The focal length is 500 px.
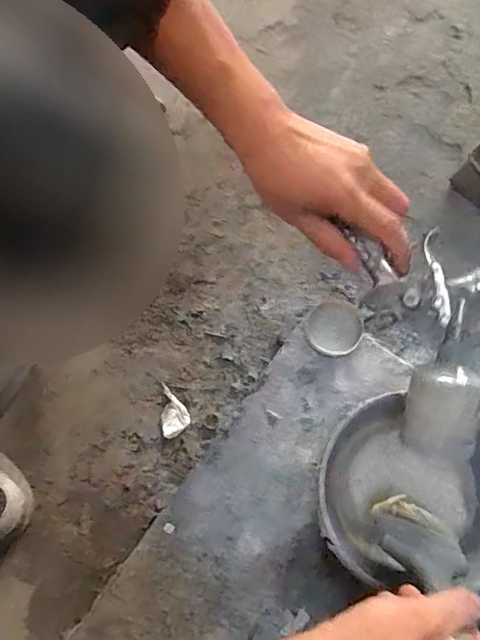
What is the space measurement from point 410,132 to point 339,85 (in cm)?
11.9

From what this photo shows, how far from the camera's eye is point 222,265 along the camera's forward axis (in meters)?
0.645

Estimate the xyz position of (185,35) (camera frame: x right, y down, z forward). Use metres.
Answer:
(-0.035, -0.181, 0.335)

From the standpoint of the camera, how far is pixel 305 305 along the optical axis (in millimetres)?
619

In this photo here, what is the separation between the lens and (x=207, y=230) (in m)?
0.662

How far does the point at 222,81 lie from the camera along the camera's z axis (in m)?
0.346

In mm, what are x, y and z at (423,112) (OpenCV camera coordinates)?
(246, -277, 691)

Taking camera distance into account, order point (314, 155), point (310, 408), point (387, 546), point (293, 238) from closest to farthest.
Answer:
point (314, 155) < point (387, 546) < point (310, 408) < point (293, 238)

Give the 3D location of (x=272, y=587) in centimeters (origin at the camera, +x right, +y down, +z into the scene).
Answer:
(3.1, 25.3, 46.2)

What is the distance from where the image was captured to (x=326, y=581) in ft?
1.504

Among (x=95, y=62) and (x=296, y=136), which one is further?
(x=95, y=62)

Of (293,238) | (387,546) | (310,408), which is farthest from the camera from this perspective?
(293,238)

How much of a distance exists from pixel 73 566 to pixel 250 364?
0.293 metres

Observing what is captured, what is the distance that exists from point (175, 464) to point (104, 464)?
0.259 feet

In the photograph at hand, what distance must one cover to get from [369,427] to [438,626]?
219 millimetres

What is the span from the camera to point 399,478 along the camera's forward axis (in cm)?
47.7

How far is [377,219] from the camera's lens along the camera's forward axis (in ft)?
1.162

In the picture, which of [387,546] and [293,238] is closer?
[387,546]

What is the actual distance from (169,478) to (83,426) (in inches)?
4.54

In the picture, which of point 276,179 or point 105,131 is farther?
point 105,131

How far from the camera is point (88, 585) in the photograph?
0.517 metres

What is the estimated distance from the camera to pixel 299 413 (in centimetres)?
51.3

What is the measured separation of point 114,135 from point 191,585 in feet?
1.820
